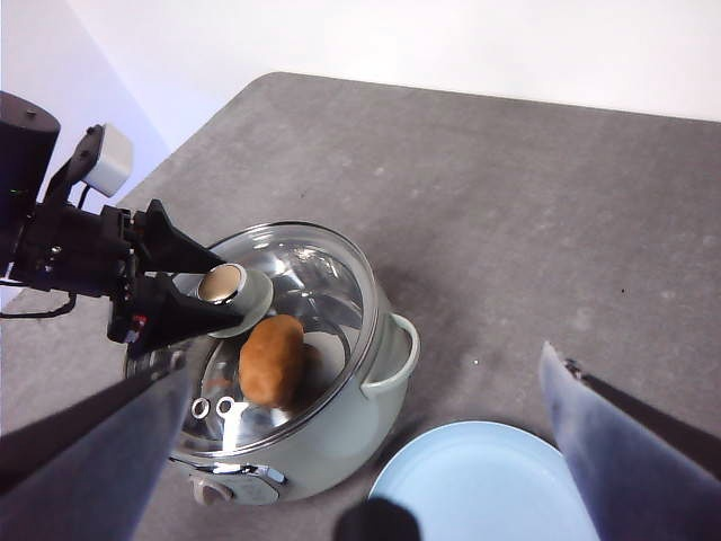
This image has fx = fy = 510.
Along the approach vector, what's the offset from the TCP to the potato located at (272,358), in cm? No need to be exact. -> approximately 29 cm
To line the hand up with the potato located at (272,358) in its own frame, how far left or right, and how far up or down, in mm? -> 88 mm left, 173 mm down
